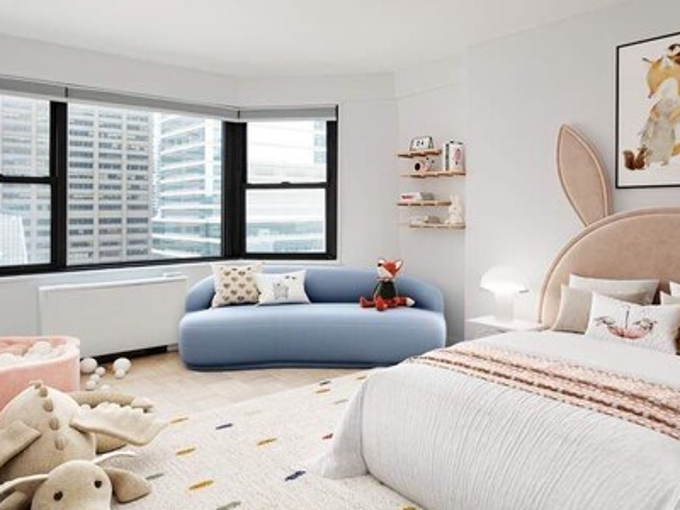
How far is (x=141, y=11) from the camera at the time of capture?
3922mm

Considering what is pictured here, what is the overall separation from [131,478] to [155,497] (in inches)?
5.1

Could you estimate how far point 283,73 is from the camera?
5.62m

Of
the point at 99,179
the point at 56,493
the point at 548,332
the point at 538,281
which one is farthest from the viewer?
the point at 99,179

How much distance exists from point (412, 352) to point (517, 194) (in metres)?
1.43

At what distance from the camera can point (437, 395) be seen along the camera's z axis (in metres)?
2.43

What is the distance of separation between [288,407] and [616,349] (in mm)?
1896

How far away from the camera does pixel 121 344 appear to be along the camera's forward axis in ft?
15.6

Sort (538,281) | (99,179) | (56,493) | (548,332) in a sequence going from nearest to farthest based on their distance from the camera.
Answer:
(56,493) < (548,332) < (538,281) < (99,179)

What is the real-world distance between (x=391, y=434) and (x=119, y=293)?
3015 millimetres

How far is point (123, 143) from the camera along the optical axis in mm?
5224

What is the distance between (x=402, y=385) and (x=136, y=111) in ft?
12.2

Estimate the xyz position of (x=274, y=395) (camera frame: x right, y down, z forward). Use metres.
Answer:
(-0.43, 0.92, 3.92)

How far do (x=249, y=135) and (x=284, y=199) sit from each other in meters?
0.72

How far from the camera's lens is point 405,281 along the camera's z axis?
205 inches

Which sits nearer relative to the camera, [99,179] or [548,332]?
[548,332]

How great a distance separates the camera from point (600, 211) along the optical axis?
12.8 ft

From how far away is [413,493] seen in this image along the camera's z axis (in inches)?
96.7

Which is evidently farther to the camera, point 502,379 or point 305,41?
point 305,41

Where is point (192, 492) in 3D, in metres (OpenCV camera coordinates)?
(-0.64, 1.03, 2.60)

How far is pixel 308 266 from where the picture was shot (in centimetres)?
569

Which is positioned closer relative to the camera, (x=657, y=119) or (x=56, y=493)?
(x=56, y=493)

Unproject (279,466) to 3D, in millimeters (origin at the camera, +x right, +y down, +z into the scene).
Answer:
(-287, 1007, 2837)
